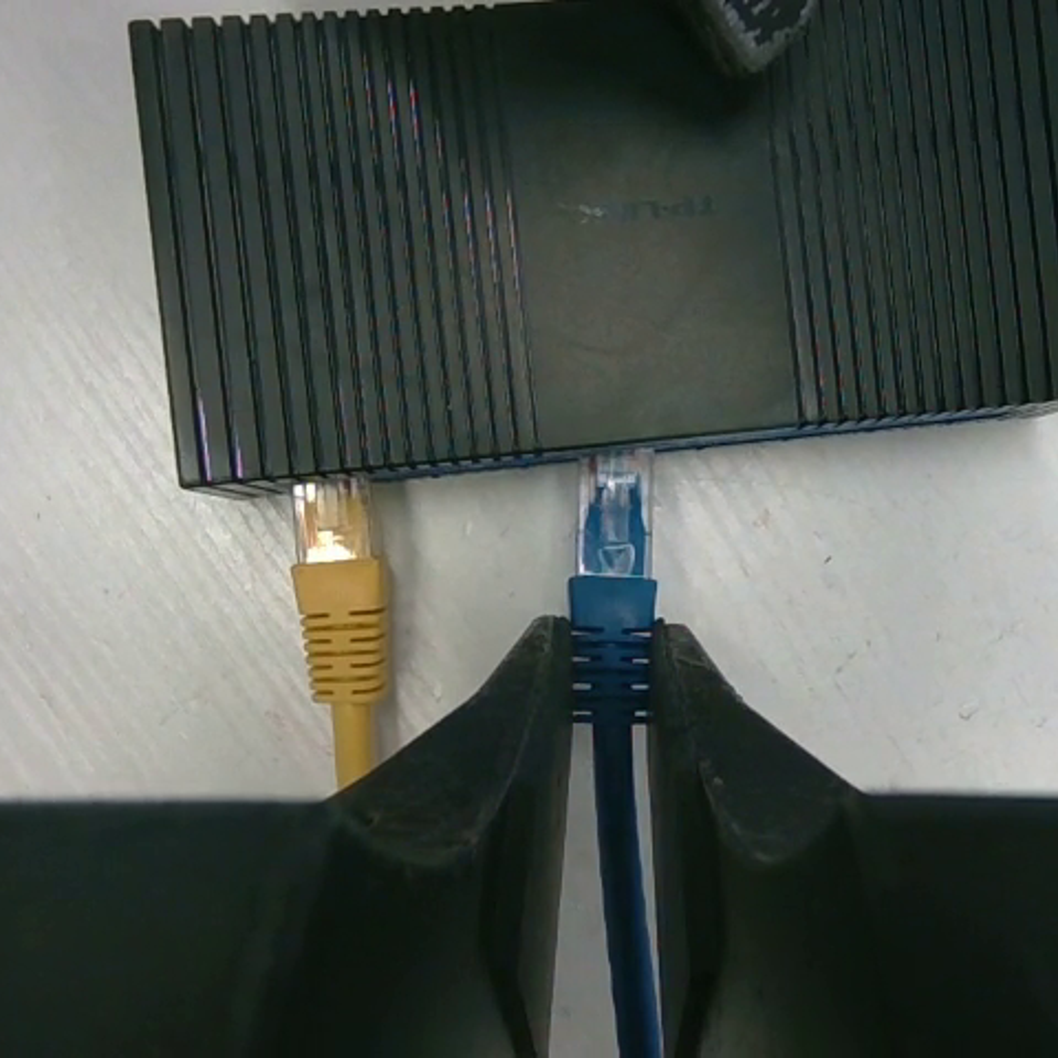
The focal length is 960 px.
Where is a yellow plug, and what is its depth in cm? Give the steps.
Position in the image: (340, 578)
Edges: (305, 637), (386, 626)
Span in the image = √((386 − 305)² + (637 − 626)²) = 82 px
Physical span ≈ 1.2 cm
Distance = focal length × physical span ÷ span in the image = 960 × 1.2 ÷ 82 = 14.0 cm
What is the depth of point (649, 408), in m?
0.139
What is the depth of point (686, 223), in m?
0.139
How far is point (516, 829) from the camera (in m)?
0.075
